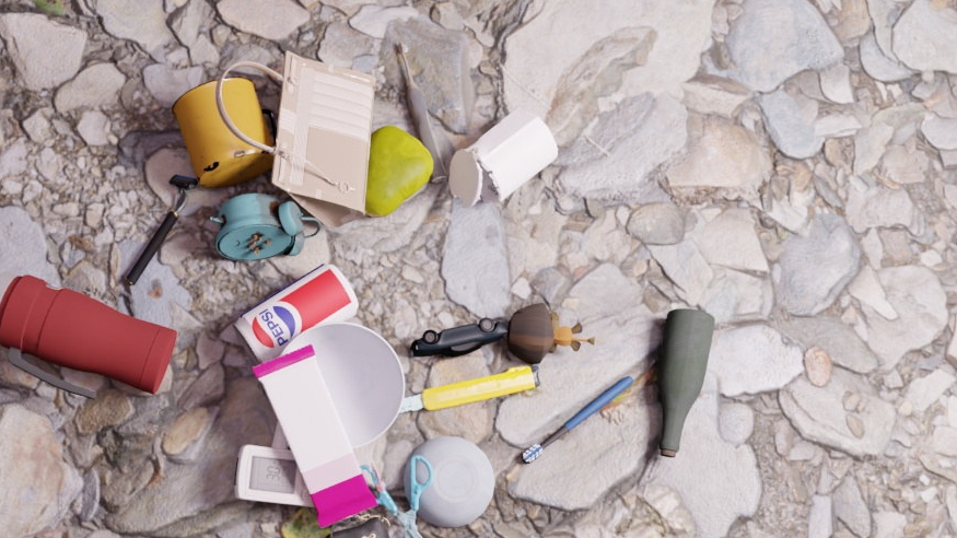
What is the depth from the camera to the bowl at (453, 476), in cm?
114.3
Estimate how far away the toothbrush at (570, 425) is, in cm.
118.2
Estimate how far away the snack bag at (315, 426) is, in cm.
109.0
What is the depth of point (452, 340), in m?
1.151
